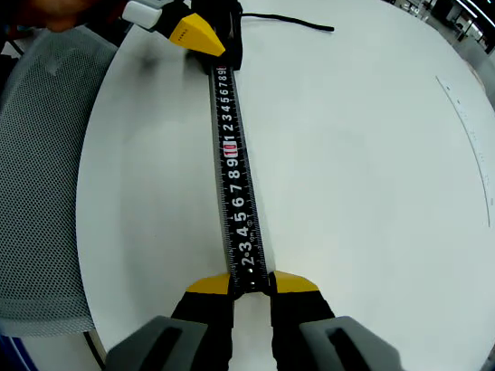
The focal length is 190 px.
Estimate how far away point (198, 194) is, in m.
0.14
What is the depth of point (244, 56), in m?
0.18
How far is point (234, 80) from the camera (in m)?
0.16
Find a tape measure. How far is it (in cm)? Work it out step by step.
Position in the image: (242, 230)
Endpoints: (218, 182), (250, 176)
Span in pixels = √((250 - 218)² + (182 - 176)²) = 33 px
Real span ≈ 2.2 cm
Distance = focal length × real span / span in pixels = 190 × 2.2 / 33 = 12.7 cm
